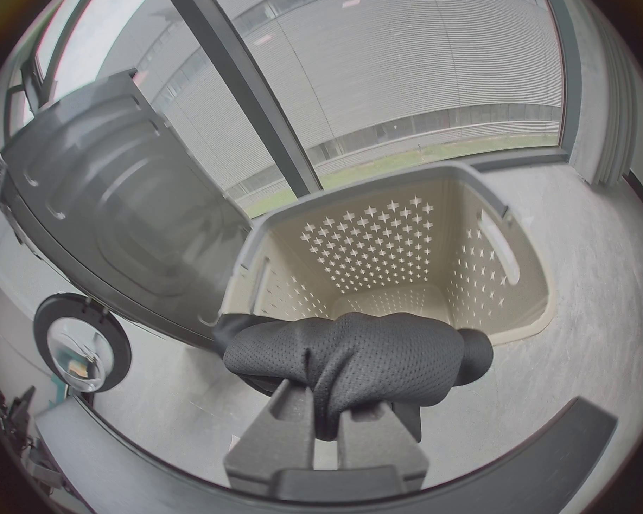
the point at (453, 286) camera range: 34.9 cm
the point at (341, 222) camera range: 33.6 cm
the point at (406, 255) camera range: 38.7 cm
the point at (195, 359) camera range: 65.1 cm
